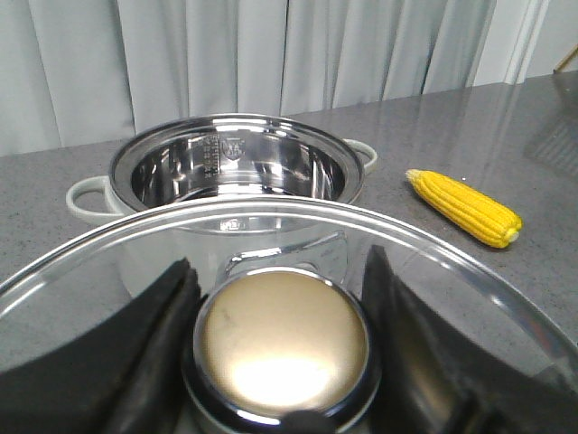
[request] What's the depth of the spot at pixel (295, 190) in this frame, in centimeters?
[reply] Roughly 52.0 cm from the viewpoint.
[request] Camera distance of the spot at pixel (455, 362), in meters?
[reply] Approximately 0.074 m.
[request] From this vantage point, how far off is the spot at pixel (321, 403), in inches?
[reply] Around 3.3 in.
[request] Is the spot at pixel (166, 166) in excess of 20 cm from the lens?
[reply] yes
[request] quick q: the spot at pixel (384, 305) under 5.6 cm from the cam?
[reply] no
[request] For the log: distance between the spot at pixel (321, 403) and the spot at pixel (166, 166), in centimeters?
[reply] I'd say 43.0 cm.
